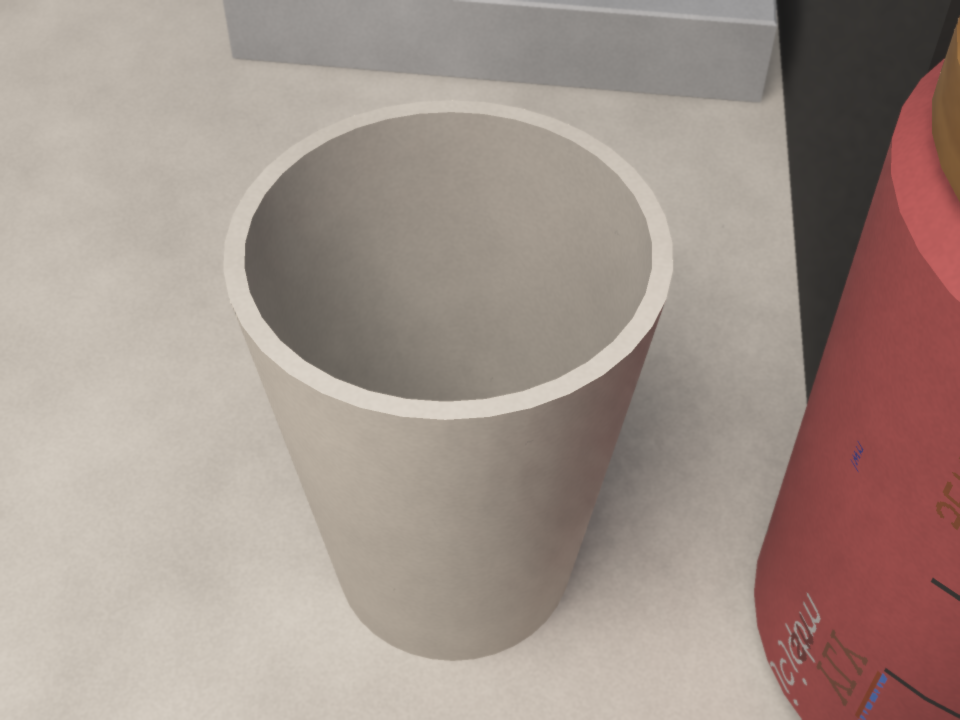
For the point at (816,313) and the point at (376,101), which is farther from the camera? The point at (376,101) is farther.
Based on this photo, what's the distance between the point at (376,101) and the point at (690,203)? A rough figure will do. Looks like 89 mm.
Relative to the camera, is the cup located at (447,310) farther off than the point at (690,203)? nope
